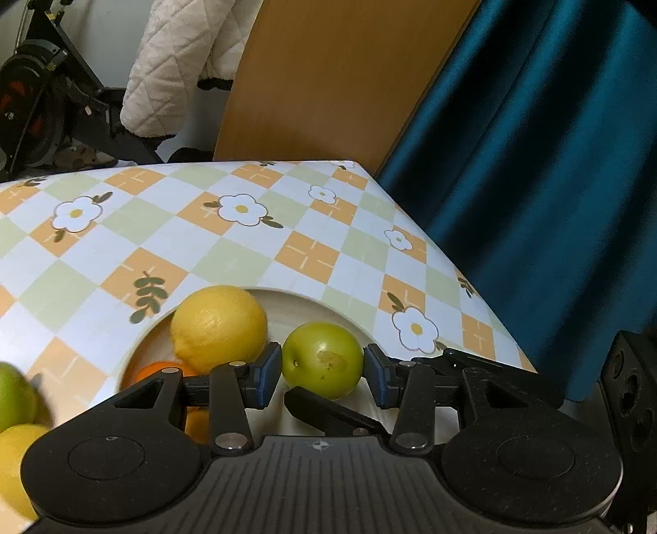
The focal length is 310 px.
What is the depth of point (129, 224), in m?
0.246
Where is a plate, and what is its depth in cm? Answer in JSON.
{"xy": [312, 306], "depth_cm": 23.4}
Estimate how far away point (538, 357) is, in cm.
40.6
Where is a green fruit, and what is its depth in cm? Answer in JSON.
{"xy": [323, 360], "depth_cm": 14.4}
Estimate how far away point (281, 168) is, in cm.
41.5
